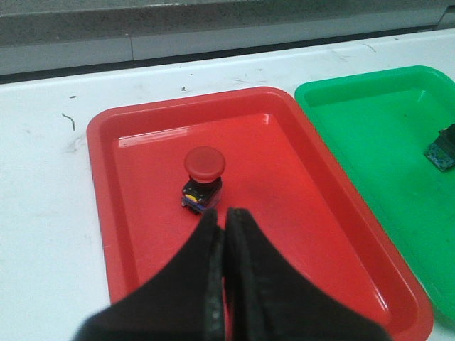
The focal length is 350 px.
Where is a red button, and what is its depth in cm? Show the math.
Pixel: (204, 163)
Opposite edges: (191, 150), (218, 177)
Span in pixels = √((218 − 191)² + (177 − 150)²) = 38 px
True span ≈ 3.7 cm
Depth = focal length × true span / span in pixels = 350 × 3.7 / 38 = 34.1 cm
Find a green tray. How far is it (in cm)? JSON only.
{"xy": [378, 120], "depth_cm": 49.7}
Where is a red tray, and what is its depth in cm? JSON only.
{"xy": [283, 175], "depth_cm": 41.2}
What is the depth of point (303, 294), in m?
0.070
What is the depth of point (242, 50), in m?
0.573
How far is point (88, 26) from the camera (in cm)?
44.4
